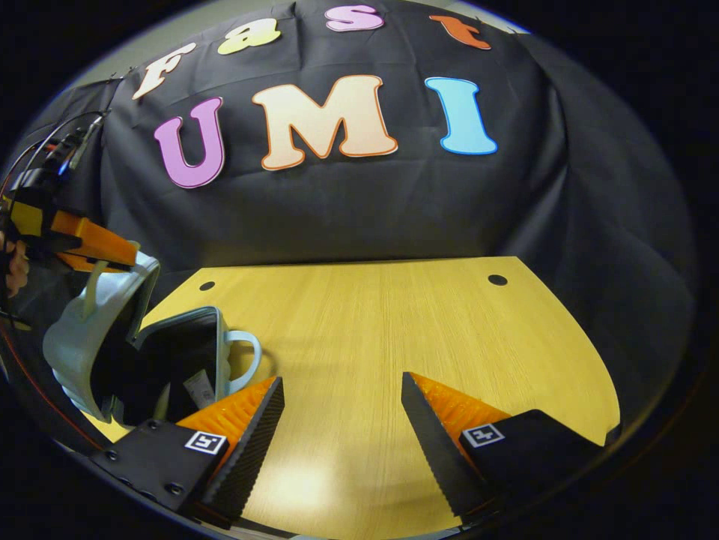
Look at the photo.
the surface at (176, 343) distance to camera - 0.395 metres
camera range to the surface at (324, 163) - 0.571 metres
the surface at (401, 286) camera depth - 0.602 metres
the surface at (321, 113) distance from viewpoint - 0.498 metres
front-most of the surface at (317, 311), the surface at (284, 286) - the surface at (317, 311)
the surface at (478, 201) camera range - 0.606 metres
point-to-point distance the surface at (321, 113)–the surface at (401, 286) - 0.558 metres
